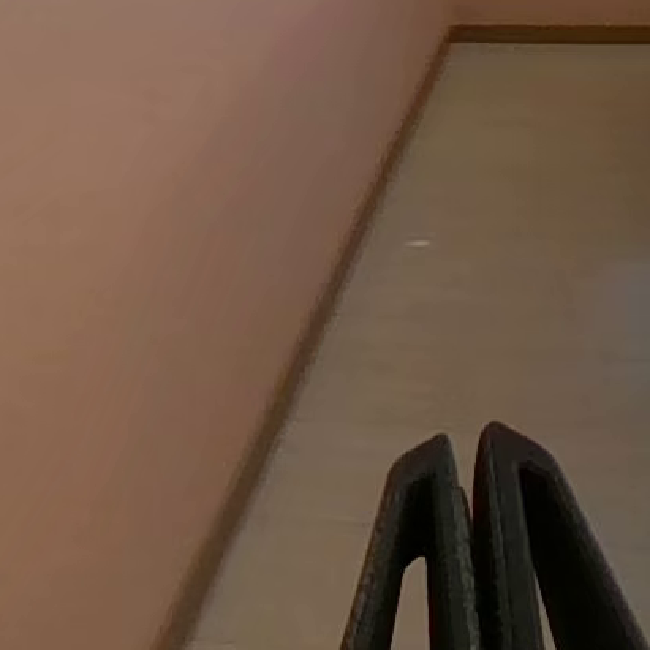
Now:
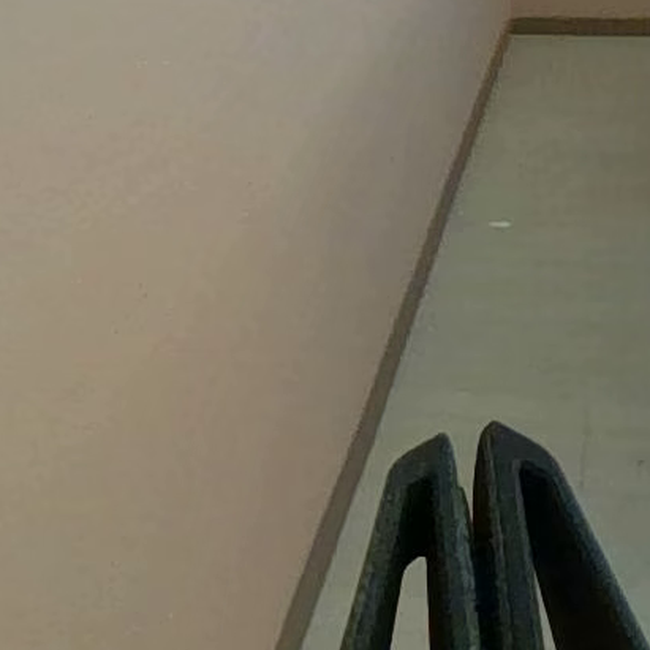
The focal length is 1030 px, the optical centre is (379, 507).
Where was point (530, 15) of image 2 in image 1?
[472, 22]
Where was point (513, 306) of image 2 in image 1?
[423, 331]
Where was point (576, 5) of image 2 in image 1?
[516, 14]
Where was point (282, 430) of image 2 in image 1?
[127, 484]
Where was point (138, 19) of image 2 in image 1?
out of view
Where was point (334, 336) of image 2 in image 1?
[202, 376]
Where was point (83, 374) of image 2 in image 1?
out of view
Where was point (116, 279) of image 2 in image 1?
out of view
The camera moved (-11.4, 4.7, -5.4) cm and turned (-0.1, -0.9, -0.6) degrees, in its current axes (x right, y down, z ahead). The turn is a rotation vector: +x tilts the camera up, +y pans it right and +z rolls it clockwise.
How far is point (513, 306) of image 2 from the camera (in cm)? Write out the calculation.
In image 1: (423, 331)
Lens distortion: small
Corrected for the turn = (423, 331) rotated by (0.1, 0.9, 0.6) degrees = (441, 330)
Shift in x = 441 − 513 = -72 px
Pixels from centre = 441 − 379 = 62 px
Depth = (focal length × move right − pixels from centre × move ahead) / shift = (1030 × (-11.4) − 62 × (-5.4)) / (-72) = (-11742 − (-334.8)) / (-72) = -11407.2 / (-72) = 158.4 cm
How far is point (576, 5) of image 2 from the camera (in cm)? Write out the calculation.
In image 1: (516, 14)
Lens distortion: small
Corrected for the turn = (516, 14) rotated by (0.1, 0.9, 0.6) degrees = (538, 12)
Shift in x = 538 − 576 = -38 px
Pixels from centre = 538 − 379 = 159 px
Depth = (focal length × move right − pixels from centre × move ahead) / shift = (1030 × (-11.4) − 159 × (-5.4)) / (-38) = (-11742 − (-858.6)) / (-38) = -10883.4 / (-38) = 286.4 cm
